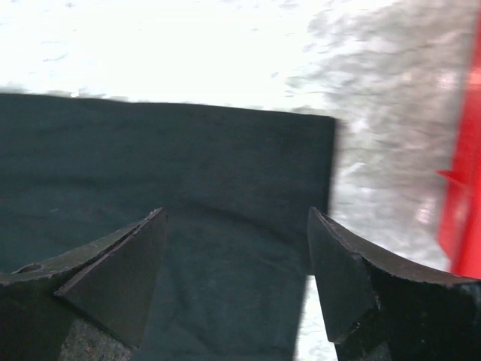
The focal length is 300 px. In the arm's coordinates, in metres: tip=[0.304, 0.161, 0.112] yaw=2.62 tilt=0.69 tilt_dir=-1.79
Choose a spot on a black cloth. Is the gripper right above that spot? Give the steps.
Black cloth: at (237, 176)
Spot straight below the gripper: (270, 175)
Offset right in the picture: about -0.028 m
Offset up in the picture: about -0.002 m
Picture right, in the arm's axes = (cos(yaw), sin(yaw)) = (cos(2.62), sin(2.62)) = (-0.867, 0.498)
Picture up, in the arm's axes = (-sin(yaw), cos(yaw)) = (-0.498, -0.867)
Move = offset right * picture right + offset up * picture up = -0.028 * (-0.867, 0.498) + (-0.002) * (-0.498, -0.867) = (0.025, -0.012) m
Target = tip + move = (0.304, 0.161) + (0.025, -0.012) = (0.329, 0.149) m
Distance to move = sqrt(0.025^2 + (-0.012)^2) = 0.028 m
Lined up (within 0.02 m)? 0.028 >= 0.02, so no
